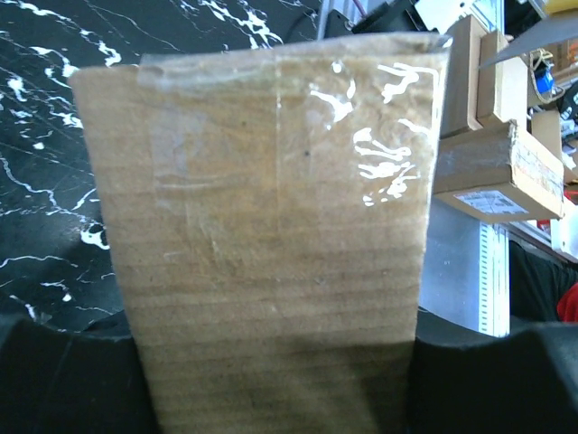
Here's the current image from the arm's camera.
range to point (x=422, y=330): 0.07 meters
camera range to point (x=386, y=310): 0.06 meters
distance from camera to point (x=120, y=109): 0.05 meters
point (x=130, y=398) depth from viewpoint: 0.06 meters
closer: point (x=60, y=202) or point (x=393, y=136): point (x=393, y=136)
